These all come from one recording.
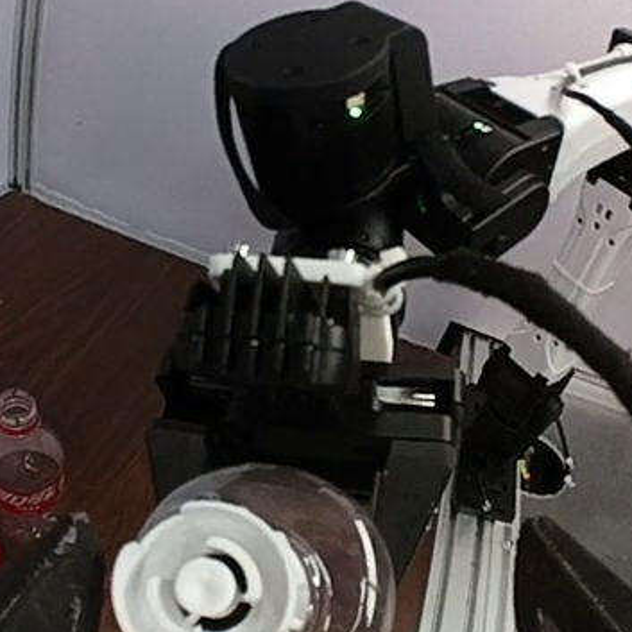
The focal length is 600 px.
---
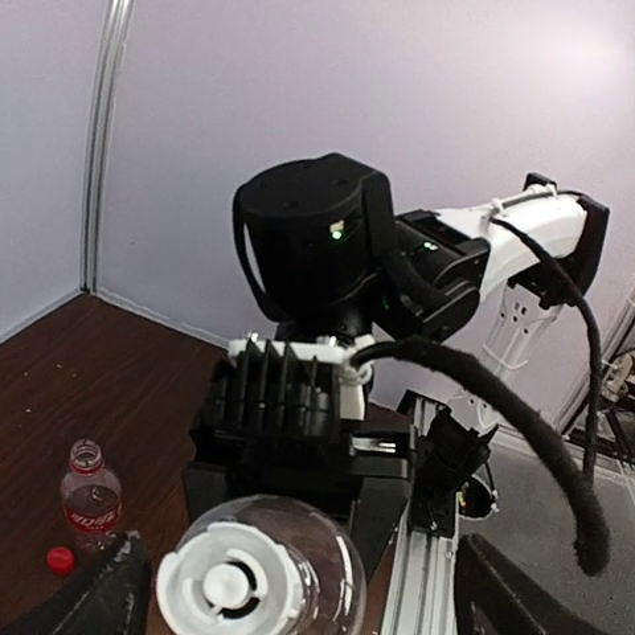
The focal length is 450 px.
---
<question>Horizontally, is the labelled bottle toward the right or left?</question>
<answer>left</answer>
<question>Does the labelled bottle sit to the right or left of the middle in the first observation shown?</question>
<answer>left</answer>
